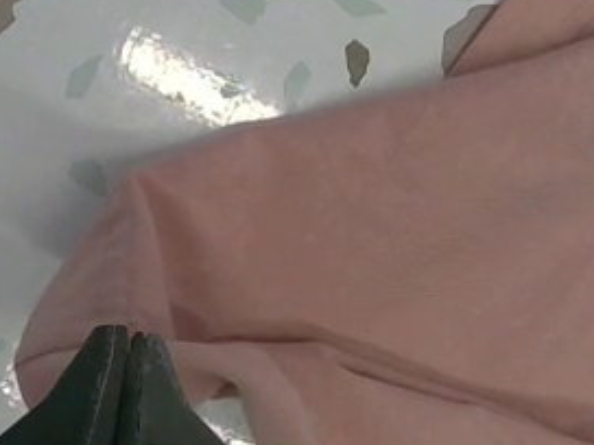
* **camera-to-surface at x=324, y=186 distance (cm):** 23.9
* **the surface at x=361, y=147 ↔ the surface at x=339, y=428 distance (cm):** 8.1
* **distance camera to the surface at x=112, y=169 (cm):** 22.2
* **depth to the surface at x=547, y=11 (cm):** 25.6
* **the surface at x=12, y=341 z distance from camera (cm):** 22.1
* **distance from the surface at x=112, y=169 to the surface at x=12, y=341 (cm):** 5.4
